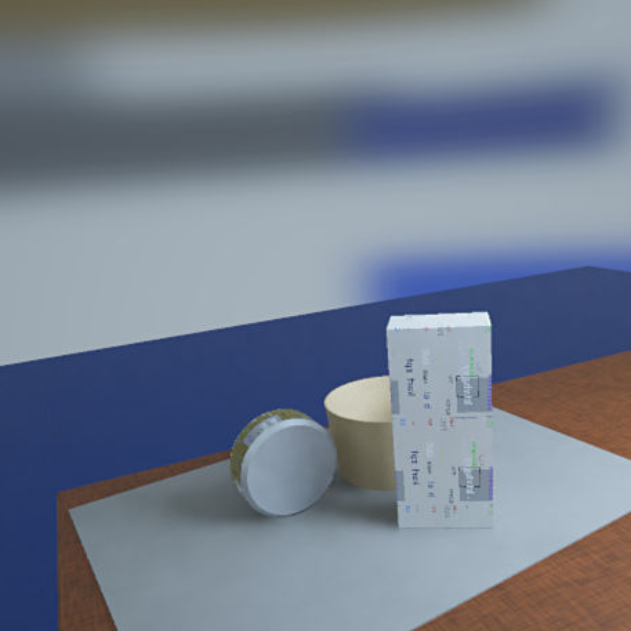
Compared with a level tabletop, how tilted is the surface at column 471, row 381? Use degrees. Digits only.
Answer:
90
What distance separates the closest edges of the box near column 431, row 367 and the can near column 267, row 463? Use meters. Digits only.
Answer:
0.054
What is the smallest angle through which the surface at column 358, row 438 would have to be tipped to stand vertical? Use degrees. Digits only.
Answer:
7
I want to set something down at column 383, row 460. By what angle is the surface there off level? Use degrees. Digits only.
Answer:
83
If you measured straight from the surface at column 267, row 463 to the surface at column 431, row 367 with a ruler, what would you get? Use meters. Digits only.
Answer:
0.153
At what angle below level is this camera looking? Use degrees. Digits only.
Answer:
13
